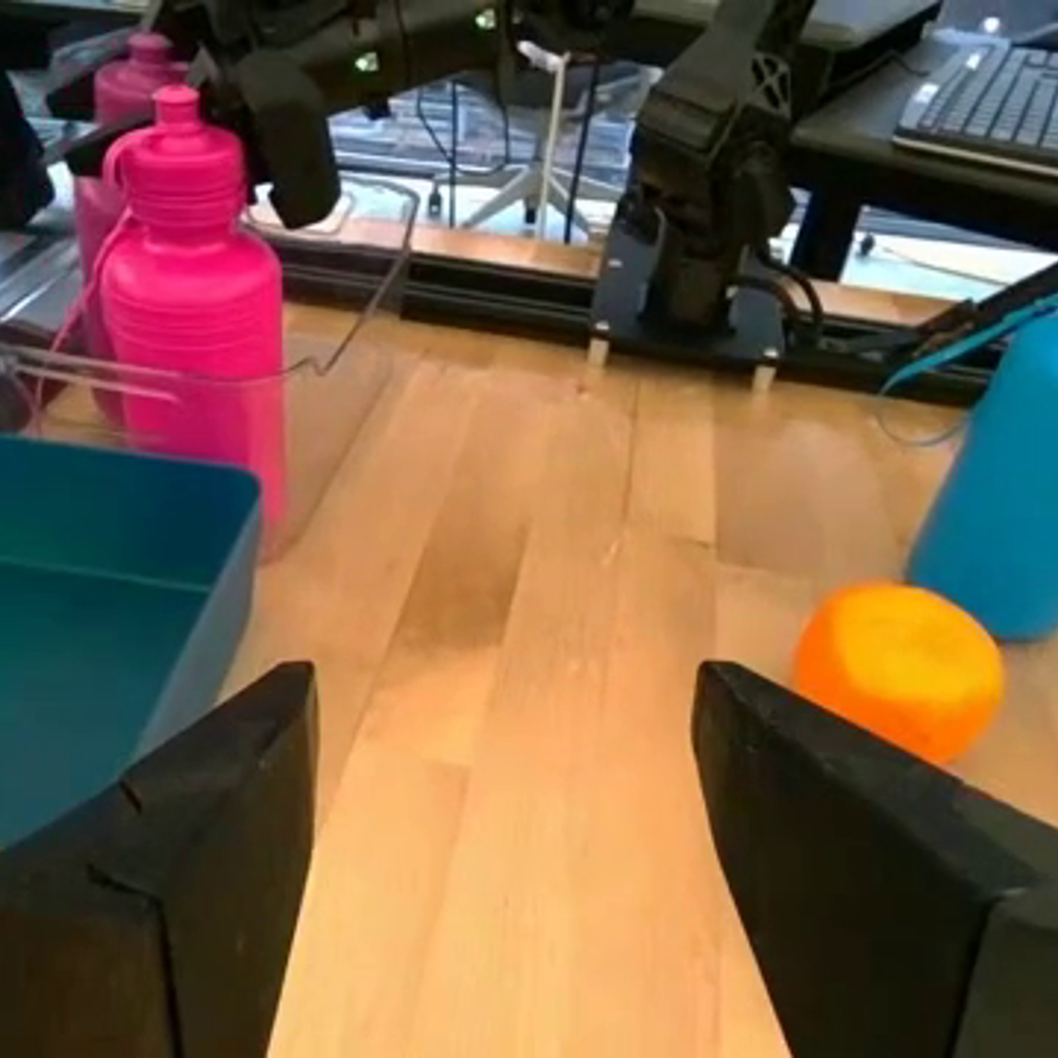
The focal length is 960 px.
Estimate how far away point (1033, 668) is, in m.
0.421
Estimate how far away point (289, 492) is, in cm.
46.9
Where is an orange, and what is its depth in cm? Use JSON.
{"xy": [900, 659], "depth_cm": 34.4}
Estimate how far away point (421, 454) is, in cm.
52.6
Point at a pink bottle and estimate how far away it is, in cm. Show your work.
Position in the image: (186, 265)
Endpoints: (184, 86), (193, 456)
Size in the image = √((193 - 184)² + (456 - 86)²) = 370 px
Actual size ≈ 14.1 cm
Depth = focal length · actual size / size in the image = 960 · 14.1 / 370 = 36.6 cm
